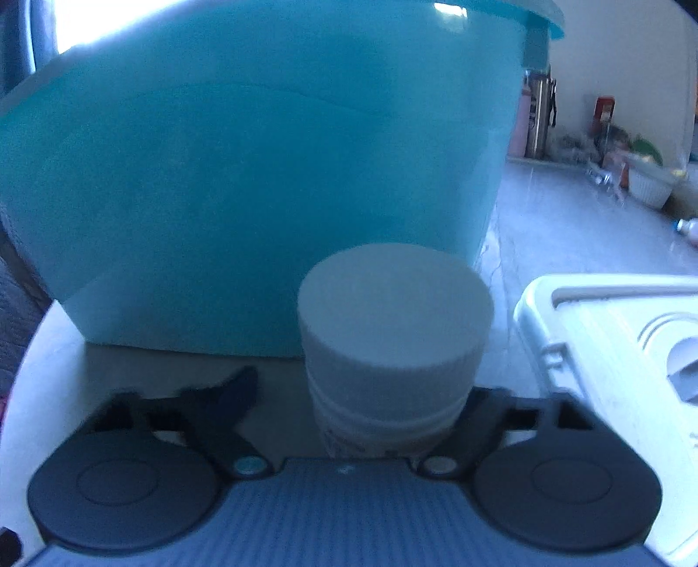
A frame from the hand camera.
<question>Which of the spot at (x=603, y=276) and the spot at (x=118, y=298) is at the front, depth-wise?</question>
<answer>spot at (x=118, y=298)</answer>
<question>For this image, determine the depth of the spot at (x=233, y=466). (Unit: centimetres) Digits only.</question>
<answer>5.6</answer>
<question>In the actual world, the spot at (x=481, y=207) is how far from the spot at (x=603, y=276), in centimetres? Digits only.</question>
<answer>17.9</answer>
<question>Can you tell me whether the spot at (x=217, y=397) or the spot at (x=481, y=207) is closer to the camera?</question>
<answer>spot at (x=217, y=397)</answer>
<question>From the spot at (x=343, y=334), how far is the spot at (x=118, y=298), in centimetres? Digits only.</question>
<answer>15.1</answer>
<question>Depth of the spot at (x=277, y=69) from the viewer, in centimetres? Digits only.</question>
<answer>7.6</answer>
